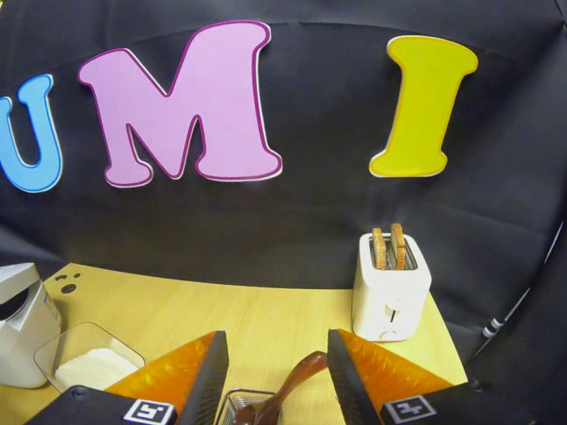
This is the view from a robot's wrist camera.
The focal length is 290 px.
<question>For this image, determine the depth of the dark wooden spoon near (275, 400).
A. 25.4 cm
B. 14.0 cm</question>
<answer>A. 25.4 cm</answer>
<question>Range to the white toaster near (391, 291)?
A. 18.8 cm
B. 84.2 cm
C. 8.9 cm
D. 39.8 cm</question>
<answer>D. 39.8 cm</answer>
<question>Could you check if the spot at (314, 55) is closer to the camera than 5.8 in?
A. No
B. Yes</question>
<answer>A. No</answer>
